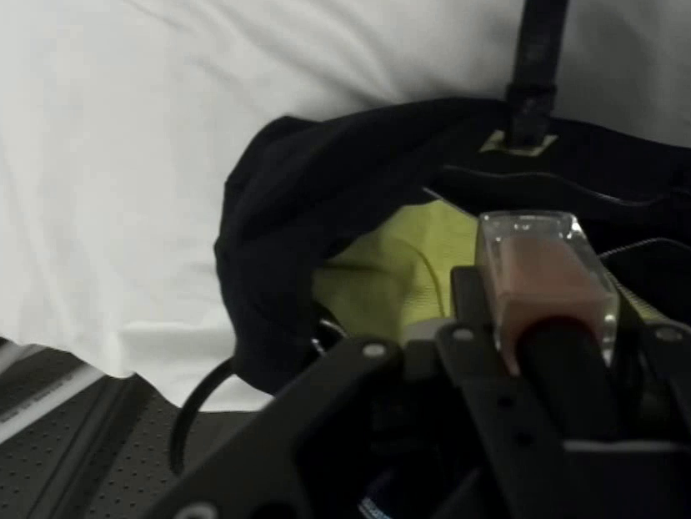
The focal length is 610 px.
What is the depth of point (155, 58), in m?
0.351
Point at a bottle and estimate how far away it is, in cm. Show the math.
Position in the image: (543, 273)
Endpoints: (486, 295), (610, 278)
Apparent size = sqrt((610 - 486)^2 + (295 - 278)^2) = 125 px
Actual size ≈ 2.9 cm
Depth = focal length * actual size / apparent size = 610 * 2.9 / 125 = 14.2 cm
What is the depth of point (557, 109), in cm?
32.8
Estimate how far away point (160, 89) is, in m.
0.361
